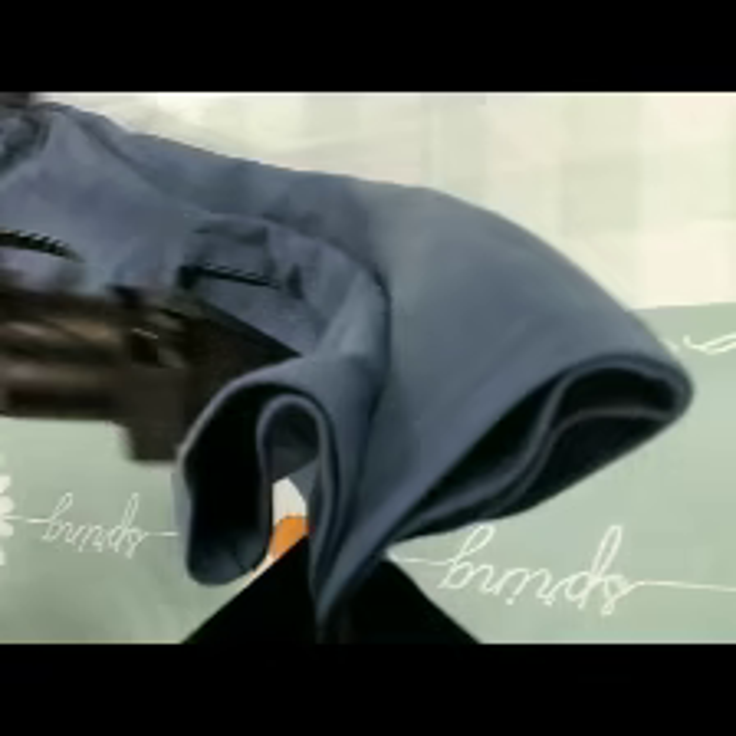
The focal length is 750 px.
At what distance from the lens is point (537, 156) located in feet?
1.324

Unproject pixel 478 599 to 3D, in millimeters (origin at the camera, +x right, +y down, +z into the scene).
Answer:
(86, 103, 407)

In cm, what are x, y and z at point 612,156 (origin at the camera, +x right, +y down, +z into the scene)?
(15.0, -12.9, 38.5)

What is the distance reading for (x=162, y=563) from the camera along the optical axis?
20.14 inches

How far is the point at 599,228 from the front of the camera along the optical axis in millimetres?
387

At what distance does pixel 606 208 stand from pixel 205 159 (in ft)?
0.845

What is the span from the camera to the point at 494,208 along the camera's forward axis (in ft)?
1.357

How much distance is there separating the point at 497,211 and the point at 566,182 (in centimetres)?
3.8

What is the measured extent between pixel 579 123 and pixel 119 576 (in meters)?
0.408

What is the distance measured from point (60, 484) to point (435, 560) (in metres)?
0.296

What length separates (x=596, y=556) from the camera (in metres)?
0.381

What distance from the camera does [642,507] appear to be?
0.372 metres

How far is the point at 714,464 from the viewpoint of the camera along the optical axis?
35.8 cm

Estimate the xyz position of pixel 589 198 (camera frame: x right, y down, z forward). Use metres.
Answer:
(0.140, -0.109, 0.390)

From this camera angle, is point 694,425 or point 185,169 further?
point 185,169

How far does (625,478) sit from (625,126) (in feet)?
0.584

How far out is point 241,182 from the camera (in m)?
0.478

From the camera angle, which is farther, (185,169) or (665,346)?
(185,169)

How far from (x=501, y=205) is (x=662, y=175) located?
80 millimetres

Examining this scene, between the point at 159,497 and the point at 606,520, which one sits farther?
the point at 159,497

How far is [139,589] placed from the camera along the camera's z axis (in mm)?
520
